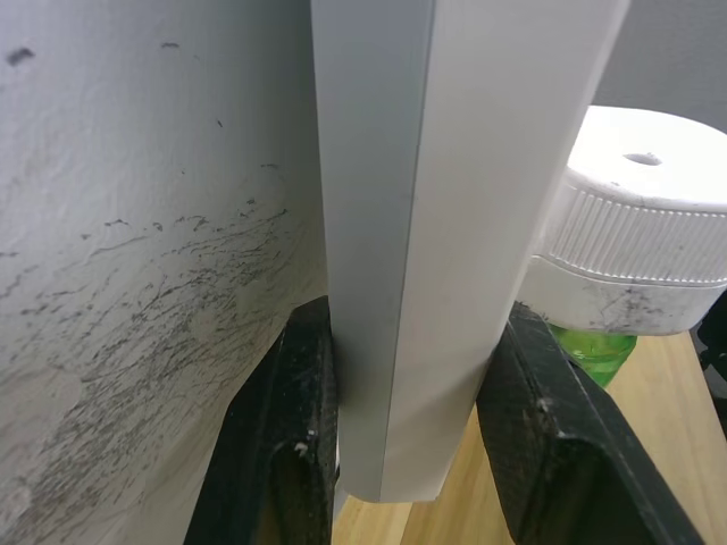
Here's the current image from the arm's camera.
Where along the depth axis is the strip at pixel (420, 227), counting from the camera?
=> 58 mm
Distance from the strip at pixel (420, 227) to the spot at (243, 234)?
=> 47 mm
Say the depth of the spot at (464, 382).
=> 75 mm
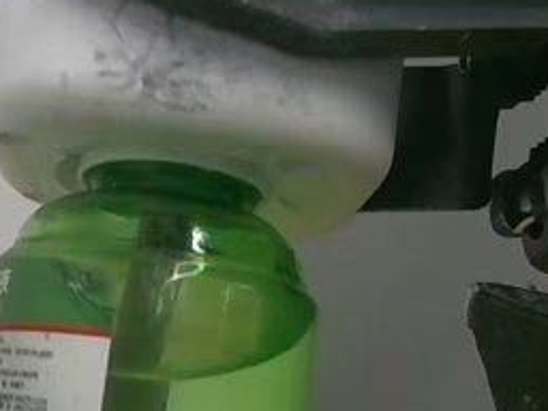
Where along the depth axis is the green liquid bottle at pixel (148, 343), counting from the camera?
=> 92 mm
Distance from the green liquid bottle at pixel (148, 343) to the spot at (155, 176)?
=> 19 mm
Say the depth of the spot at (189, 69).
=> 87 mm
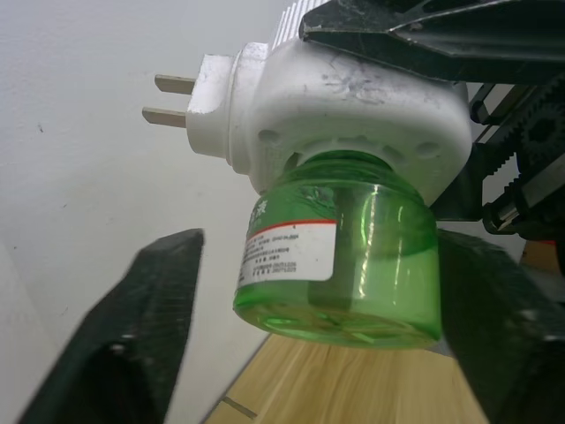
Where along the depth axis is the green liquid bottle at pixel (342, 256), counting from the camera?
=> 67 mm
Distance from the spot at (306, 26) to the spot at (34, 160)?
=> 174 mm
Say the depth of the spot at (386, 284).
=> 68 mm
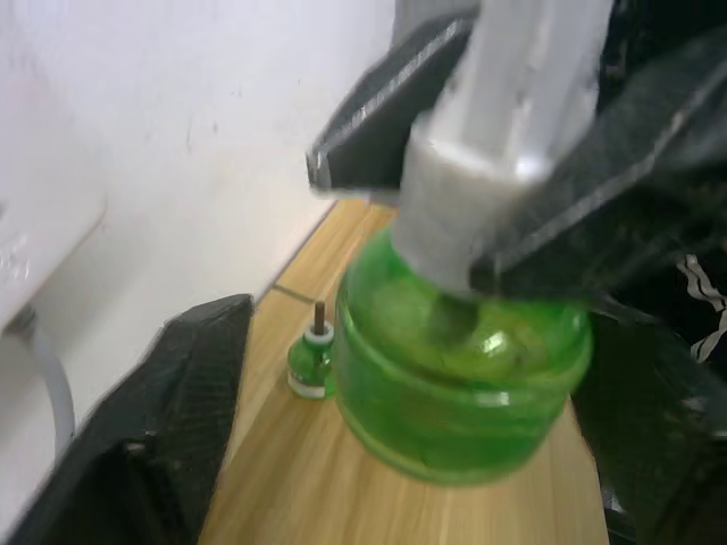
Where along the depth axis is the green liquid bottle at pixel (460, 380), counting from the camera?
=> 71 mm
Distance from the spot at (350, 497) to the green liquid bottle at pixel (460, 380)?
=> 250 mm
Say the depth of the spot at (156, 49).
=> 226 mm
